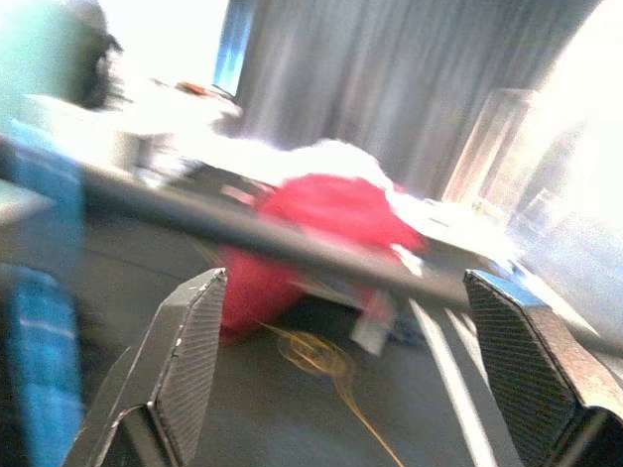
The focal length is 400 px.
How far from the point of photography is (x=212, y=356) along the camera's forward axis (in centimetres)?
9.8

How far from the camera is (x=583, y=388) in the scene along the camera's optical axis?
0.225 feet

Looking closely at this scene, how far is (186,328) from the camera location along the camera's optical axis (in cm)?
8.1

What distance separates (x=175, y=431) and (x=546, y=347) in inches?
2.87

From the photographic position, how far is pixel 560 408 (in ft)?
0.232

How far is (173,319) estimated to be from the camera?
8.4 centimetres

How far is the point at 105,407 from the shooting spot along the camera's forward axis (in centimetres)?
6.9

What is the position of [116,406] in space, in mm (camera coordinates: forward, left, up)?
(65, 32, -28)

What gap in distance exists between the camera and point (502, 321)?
92 mm

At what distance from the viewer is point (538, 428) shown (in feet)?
0.254

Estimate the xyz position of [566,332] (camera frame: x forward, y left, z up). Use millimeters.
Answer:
(80, -51, -20)

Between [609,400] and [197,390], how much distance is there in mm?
78

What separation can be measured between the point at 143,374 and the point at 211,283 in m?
0.033

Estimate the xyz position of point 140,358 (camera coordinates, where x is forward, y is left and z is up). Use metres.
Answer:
(0.078, 0.033, -0.024)

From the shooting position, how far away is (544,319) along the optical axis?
3.15 inches
